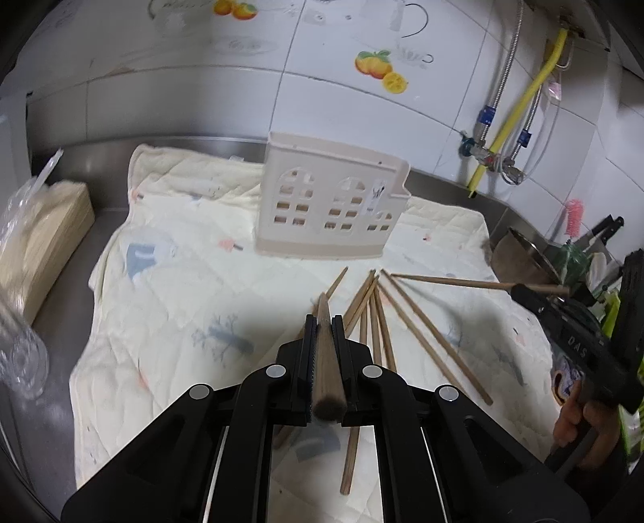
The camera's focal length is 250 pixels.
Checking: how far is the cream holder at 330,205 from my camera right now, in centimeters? 28.2 cm
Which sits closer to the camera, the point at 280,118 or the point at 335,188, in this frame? The point at 335,188
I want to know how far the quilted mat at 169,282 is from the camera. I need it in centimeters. 23.1 cm
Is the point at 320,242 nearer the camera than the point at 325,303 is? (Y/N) N
